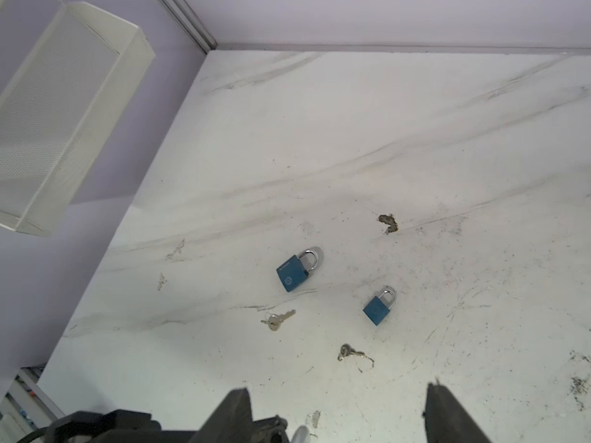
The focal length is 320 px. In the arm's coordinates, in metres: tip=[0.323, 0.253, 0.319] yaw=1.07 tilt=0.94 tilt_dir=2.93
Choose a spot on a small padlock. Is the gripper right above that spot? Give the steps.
Small padlock: at (378, 307)
Where the gripper would land: (430, 379)
Offset right in the image ≈ -0.050 m
Offset up in the image ≈ 0.075 m
Image right, in the arm's axes = (cos(yaw), sin(yaw)) = (cos(1.07), sin(1.07)) = (0.480, 0.877)
Image up, in the arm's axes = (-sin(yaw), cos(yaw)) = (-0.877, 0.480)
Move = offset right × image right + offset up × image up = -0.050 × (0.480, 0.877) + 0.075 × (-0.877, 0.480) = (-0.090, -0.008) m
New position = tip + move = (0.323, 0.253) + (-0.090, -0.008) = (0.233, 0.245) m
Distance to move = √((-0.090)² + (-0.008)²) = 0.090 m
Lined up (within 0.02 m)? 0.090 ≥ 0.02, so no
